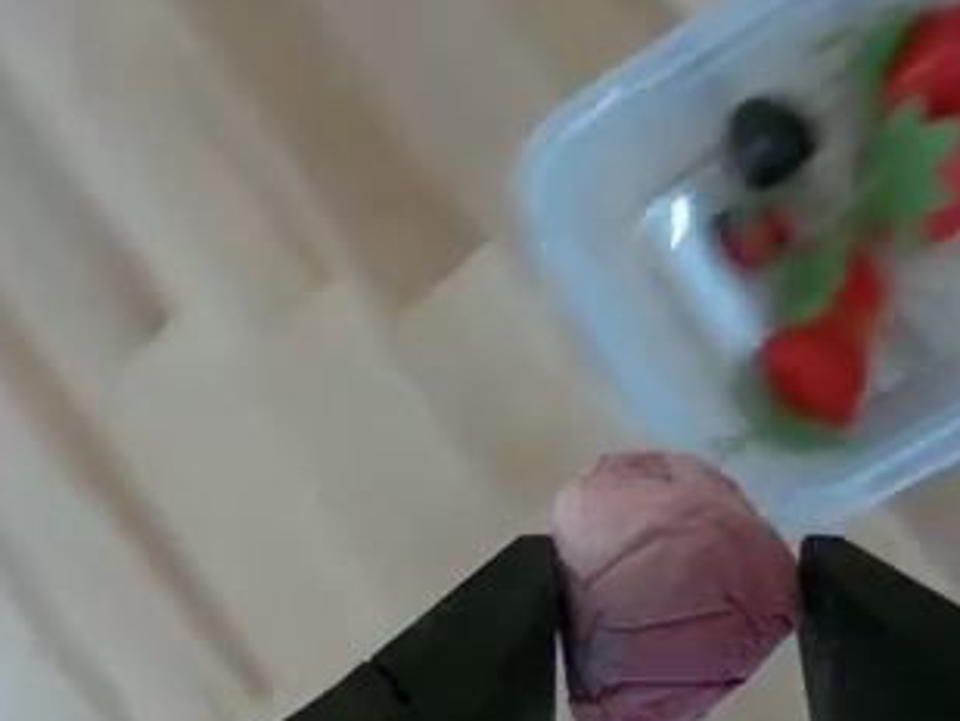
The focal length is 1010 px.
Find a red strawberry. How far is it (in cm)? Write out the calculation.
Position in the image: (815, 352)
Edge pixels: (759, 348), (866, 384)
Size in the image = sqrt((866 - 759)^2 + (384 - 348)^2) = 113 px
True size ≈ 3.1 cm
Depth = focal length * true size / size in the image = 1010 * 3.1 / 113 = 27.7 cm
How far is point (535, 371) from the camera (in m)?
0.302
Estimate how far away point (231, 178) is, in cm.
31.6
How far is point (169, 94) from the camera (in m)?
0.319
